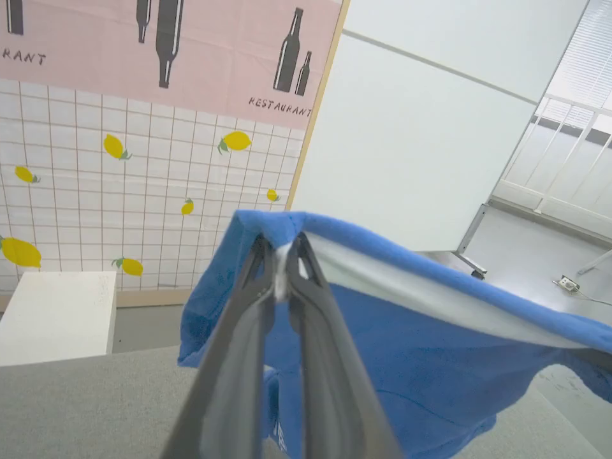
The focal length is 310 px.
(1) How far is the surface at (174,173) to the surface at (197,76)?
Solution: Roughly 23.4 cm
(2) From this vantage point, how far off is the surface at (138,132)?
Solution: Roughly 65.4 cm
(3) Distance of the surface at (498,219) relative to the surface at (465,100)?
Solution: Roughly 169.1 cm
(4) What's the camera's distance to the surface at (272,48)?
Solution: Roughly 69.1 cm
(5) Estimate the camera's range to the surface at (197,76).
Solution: Roughly 65.0 cm
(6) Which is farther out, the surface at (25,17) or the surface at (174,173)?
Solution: The surface at (174,173)
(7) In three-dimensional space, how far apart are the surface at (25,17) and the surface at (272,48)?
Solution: Roughly 47.7 cm
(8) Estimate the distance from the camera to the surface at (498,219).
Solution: Roughly 263.7 cm
